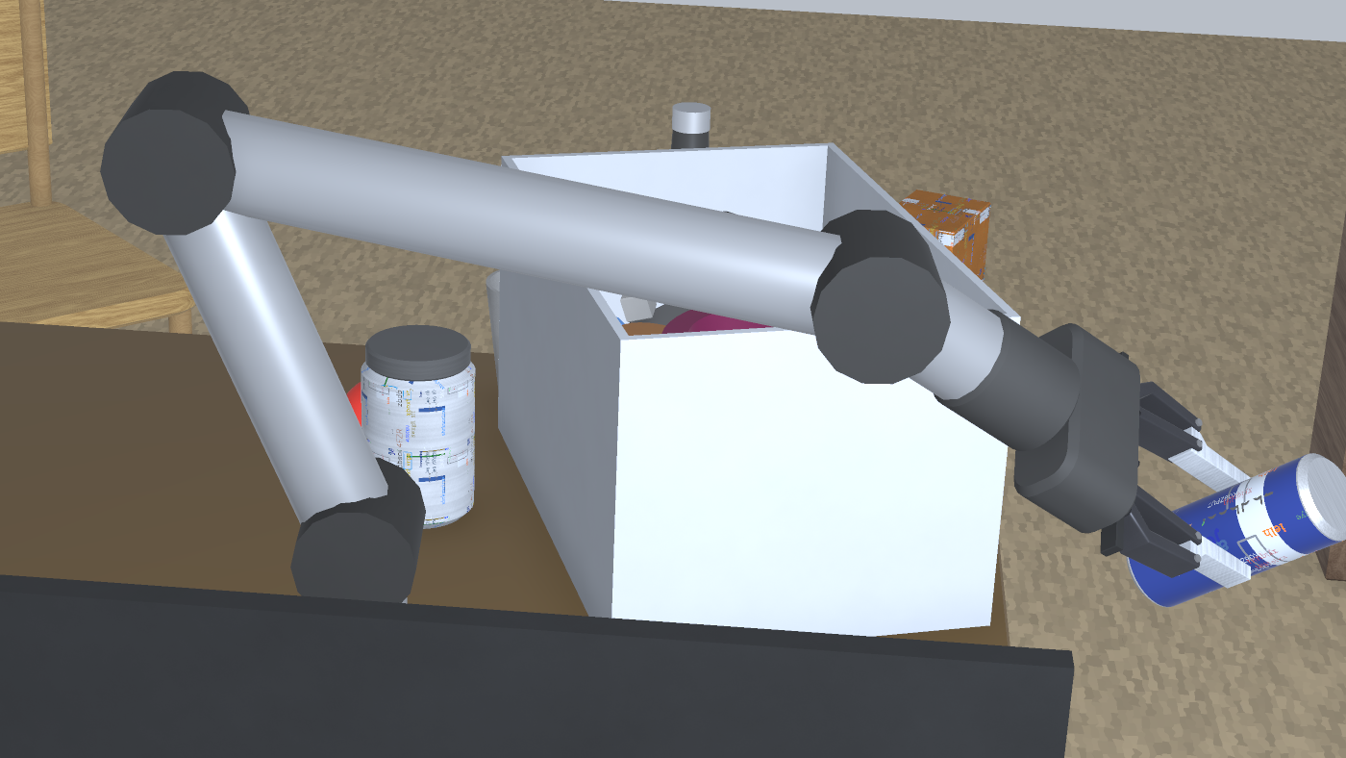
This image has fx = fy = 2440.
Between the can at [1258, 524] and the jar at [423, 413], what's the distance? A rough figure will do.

I get 0.6 meters.

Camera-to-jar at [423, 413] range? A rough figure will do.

Around 1.7 meters.

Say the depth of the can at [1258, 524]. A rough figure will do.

The depth is 1.4 meters.

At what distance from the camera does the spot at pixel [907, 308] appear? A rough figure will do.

It's about 1.3 meters away.

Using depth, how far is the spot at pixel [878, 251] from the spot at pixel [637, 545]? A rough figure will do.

Around 0.4 meters.

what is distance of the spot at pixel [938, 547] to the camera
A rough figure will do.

Depth: 1.6 meters.

